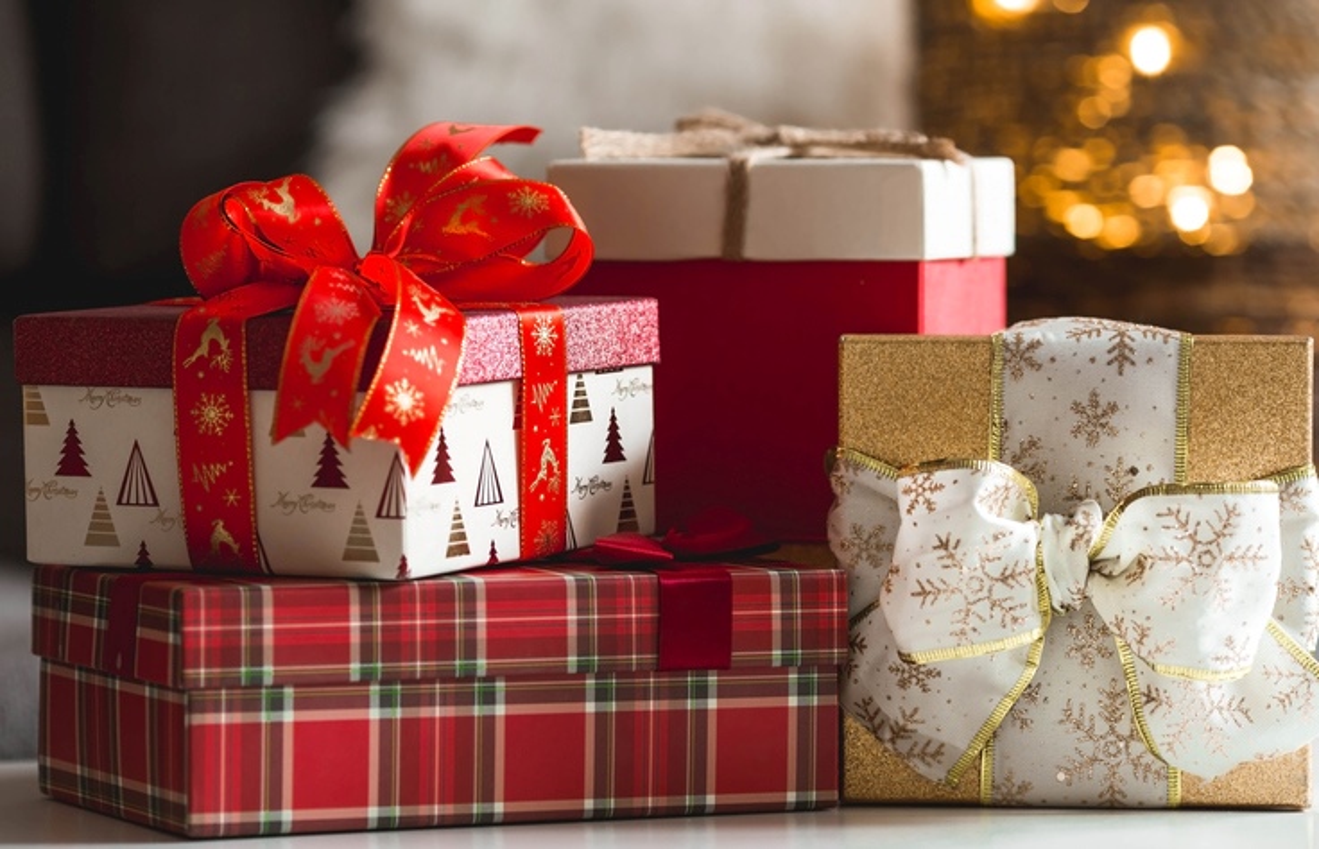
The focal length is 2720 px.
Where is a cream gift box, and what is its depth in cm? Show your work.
Pixel: (316, 473)
Edges: (25, 452), (649, 446)
Span in the image = sqrt((649 - 25)^2 + (452 - 446)^2) = 624 px
Real span: about 21.8 cm
Depth = focal length * real span / span in the image = 2720 * 21.8 / 624 = 95.0 cm
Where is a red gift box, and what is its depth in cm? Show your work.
Pixel: (434, 697)
Edges: (47, 704), (836, 690)
Span in the image = sqrt((836 - 47)^2 + (704 - 690)^2) = 789 px
Real span: about 27.3 cm
Depth = focal length * real span / span in the image = 2720 * 27.3 / 789 = 94.1 cm
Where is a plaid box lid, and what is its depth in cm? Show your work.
Pixel: (427, 626)
Edges: (33, 633), (843, 618)
Span in the image = sqrt((843 - 33)^2 + (633 - 618)^2) = 810 px
Real span: about 27.8 cm
Depth = focal length * real span / span in the image = 2720 * 27.8 / 810 = 93.4 cm
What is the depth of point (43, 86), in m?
1.077
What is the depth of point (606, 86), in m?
1.221
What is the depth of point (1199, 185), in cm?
124.0
